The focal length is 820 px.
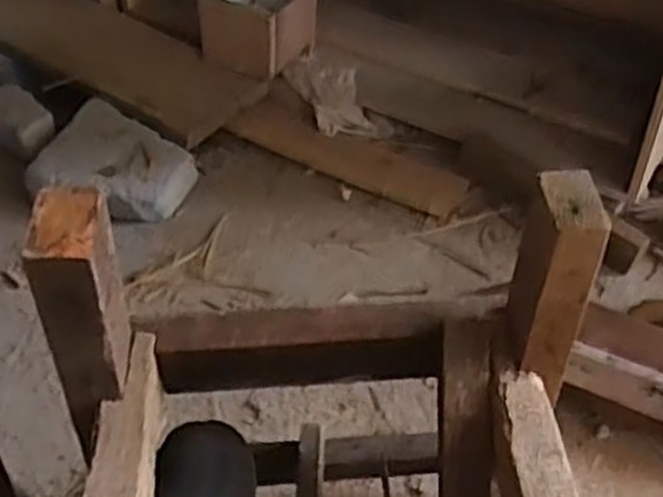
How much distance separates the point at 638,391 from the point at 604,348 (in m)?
0.080

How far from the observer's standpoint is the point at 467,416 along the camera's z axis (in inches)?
23.43

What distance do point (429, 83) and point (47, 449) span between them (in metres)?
0.786

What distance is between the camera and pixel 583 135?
1177mm

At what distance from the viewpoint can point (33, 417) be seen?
36.18 inches

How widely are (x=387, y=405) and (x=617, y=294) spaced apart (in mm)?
341

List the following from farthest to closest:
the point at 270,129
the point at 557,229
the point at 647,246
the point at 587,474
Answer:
the point at 270,129 > the point at 647,246 > the point at 587,474 > the point at 557,229

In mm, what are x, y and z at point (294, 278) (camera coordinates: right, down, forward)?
(-47, 39, 1060)

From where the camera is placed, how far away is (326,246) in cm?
110.0

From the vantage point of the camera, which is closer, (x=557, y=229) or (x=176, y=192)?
(x=557, y=229)

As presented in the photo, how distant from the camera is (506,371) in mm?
597

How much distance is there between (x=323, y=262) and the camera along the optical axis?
42.47 inches

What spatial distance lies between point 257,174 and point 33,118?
13.41 inches

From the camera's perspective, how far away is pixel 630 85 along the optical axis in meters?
1.213

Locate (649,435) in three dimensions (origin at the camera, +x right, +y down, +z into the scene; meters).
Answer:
(0.344, 0.202, 0.876)

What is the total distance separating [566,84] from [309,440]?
76.9 centimetres

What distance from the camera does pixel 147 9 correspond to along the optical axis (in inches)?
60.43

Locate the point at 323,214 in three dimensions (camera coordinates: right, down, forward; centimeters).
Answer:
(-1.1, -4.8, 115.7)

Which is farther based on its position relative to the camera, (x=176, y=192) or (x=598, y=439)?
(x=176, y=192)

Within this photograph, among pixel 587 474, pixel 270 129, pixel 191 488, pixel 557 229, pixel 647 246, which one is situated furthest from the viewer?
pixel 270 129

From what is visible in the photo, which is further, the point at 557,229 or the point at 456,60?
the point at 456,60

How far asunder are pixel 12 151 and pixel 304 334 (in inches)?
31.26

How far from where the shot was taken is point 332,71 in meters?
1.286
